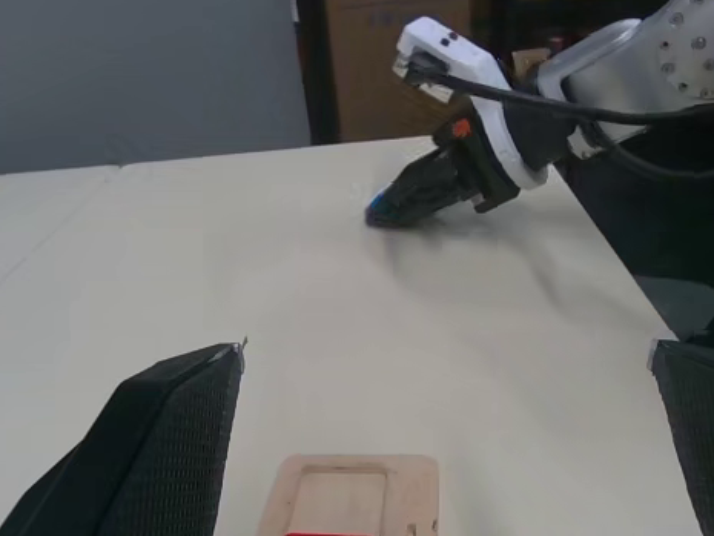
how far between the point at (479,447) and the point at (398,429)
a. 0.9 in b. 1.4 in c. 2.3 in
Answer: b
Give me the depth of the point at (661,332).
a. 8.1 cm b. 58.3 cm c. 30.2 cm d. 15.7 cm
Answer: c
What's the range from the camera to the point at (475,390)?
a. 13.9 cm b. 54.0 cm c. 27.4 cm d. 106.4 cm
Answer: c
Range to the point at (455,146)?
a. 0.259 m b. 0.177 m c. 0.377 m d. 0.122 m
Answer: c
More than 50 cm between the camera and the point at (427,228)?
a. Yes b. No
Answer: b
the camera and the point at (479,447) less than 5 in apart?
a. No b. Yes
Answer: a
